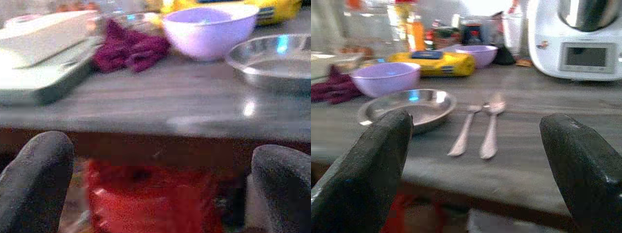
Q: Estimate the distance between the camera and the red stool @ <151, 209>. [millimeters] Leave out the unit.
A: 548
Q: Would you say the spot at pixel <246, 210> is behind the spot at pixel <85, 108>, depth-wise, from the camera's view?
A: yes
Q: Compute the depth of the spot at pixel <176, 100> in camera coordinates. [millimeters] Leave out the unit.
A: 321
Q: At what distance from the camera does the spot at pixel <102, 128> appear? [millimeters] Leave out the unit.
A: 316
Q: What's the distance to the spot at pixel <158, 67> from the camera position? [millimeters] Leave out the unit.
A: 422
